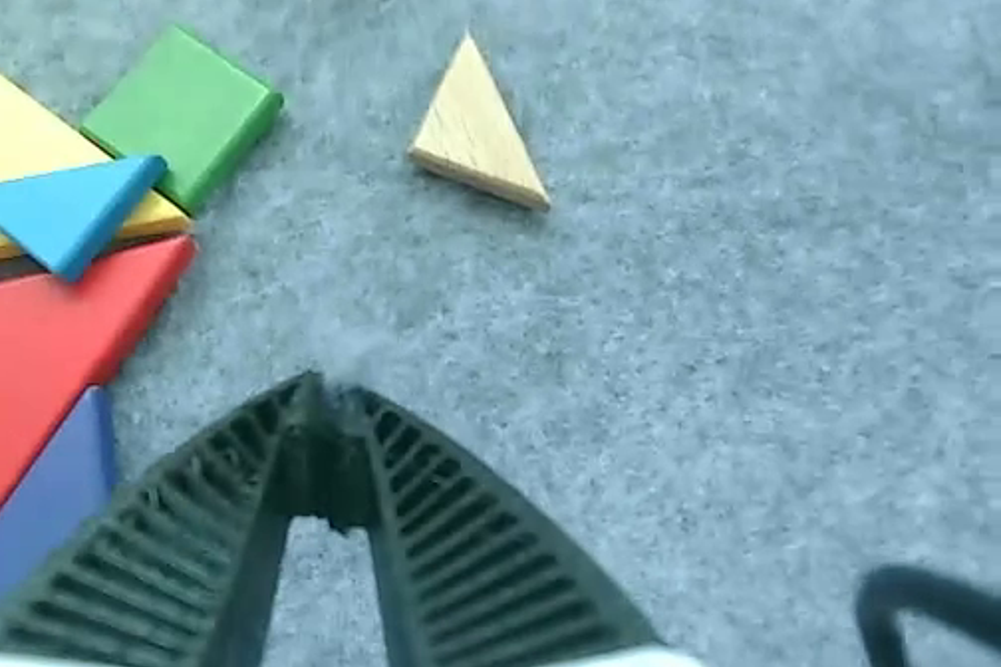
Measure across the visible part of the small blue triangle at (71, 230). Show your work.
Real size ≈ 2.4 cm
Endpoints: (60, 172), (80, 275)
Size in the image = √((80 − 60)² + (275 − 172)²) = 105 px
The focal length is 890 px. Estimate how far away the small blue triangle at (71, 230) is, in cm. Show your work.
Distance = focal length × real size / size in the image = 890 × 2.4 / 105 = 20.3 cm
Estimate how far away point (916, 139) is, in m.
0.20
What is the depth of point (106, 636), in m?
0.08
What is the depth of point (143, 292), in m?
0.20
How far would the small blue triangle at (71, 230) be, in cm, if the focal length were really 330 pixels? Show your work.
Distance = focal length × real size / size in the image = 330 × 2.4 / 105 = 7.5 cm
